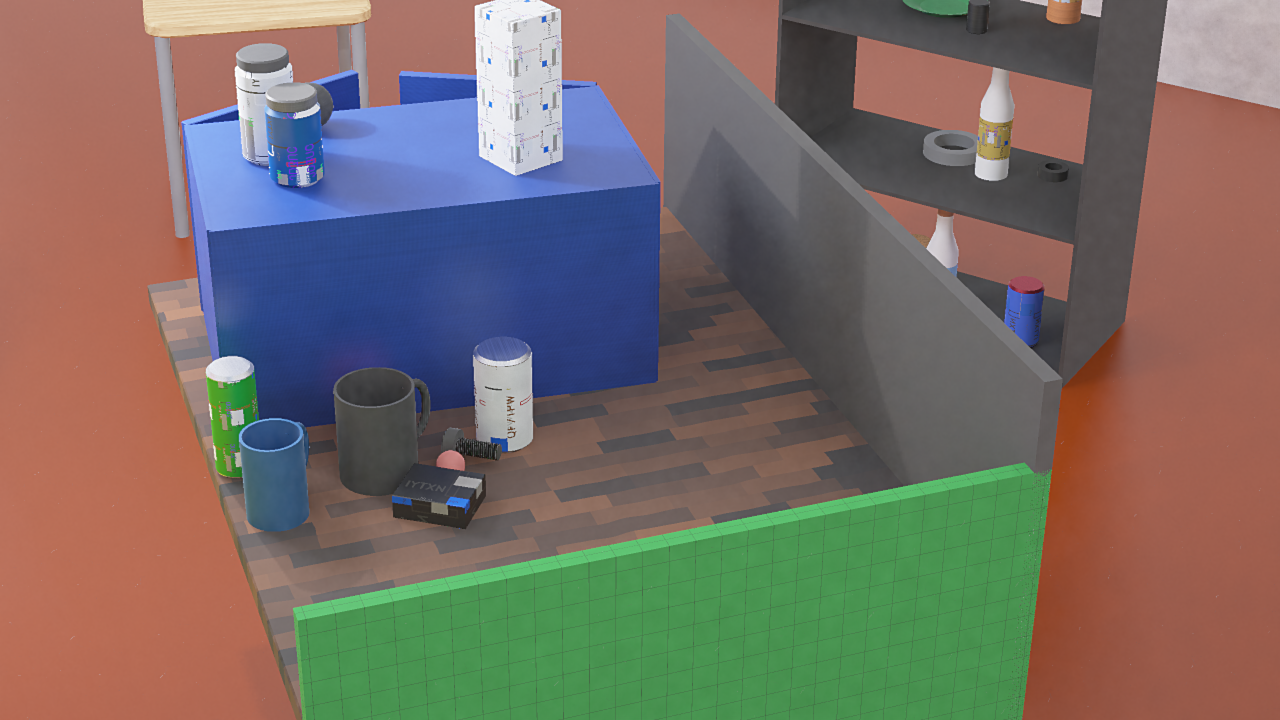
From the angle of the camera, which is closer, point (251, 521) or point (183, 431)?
point (251, 521)

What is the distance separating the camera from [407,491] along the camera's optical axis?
2.404 metres

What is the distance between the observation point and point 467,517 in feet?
7.849

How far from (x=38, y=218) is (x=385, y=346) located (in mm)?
2204

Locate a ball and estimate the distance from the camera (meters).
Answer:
(451, 460), 2.460 meters

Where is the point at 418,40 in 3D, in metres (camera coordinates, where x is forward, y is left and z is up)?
(5.403, 0.547, 0.789)

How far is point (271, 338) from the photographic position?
2.507 metres

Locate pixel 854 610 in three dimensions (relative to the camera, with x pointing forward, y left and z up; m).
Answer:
(2.175, -0.213, -0.249)

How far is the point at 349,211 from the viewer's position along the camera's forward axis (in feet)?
8.106

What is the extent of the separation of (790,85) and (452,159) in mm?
1553

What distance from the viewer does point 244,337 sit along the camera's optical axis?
8.195ft

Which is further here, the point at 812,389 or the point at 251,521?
the point at 812,389

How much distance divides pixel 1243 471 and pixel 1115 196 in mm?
547

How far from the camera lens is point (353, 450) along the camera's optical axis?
242.6 centimetres

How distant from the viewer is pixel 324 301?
2502mm

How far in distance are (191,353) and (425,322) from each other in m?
0.358

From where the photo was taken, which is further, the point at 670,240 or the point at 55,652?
the point at 55,652

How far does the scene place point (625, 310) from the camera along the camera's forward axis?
261.2 cm
